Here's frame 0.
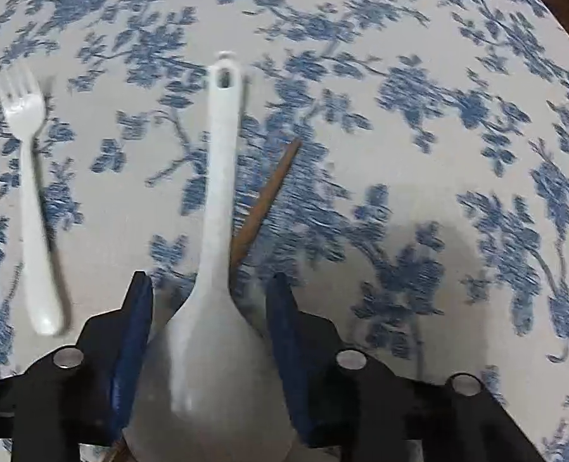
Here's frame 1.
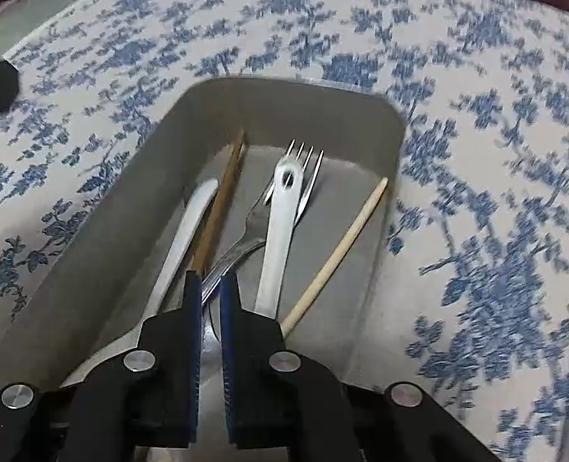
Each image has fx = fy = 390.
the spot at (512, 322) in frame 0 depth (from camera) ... 12.9 cm
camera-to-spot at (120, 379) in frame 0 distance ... 7.3 cm
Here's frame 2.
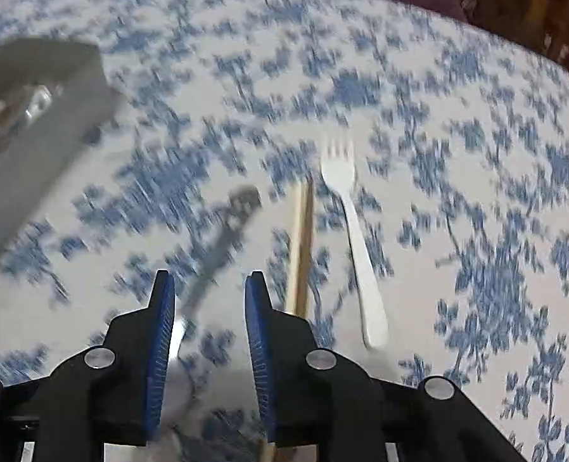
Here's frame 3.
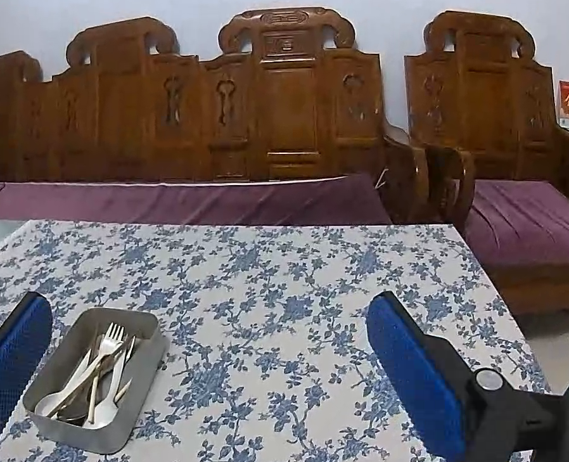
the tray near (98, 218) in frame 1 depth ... 16.1 cm
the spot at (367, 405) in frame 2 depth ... 7.1 cm
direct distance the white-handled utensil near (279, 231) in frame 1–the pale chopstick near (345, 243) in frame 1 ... 3.5 cm
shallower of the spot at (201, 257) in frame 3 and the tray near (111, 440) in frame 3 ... The tray near (111, 440) in frame 3
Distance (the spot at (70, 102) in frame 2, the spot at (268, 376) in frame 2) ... 22.4 cm
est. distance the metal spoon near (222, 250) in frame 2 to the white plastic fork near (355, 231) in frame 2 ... 7.9 cm
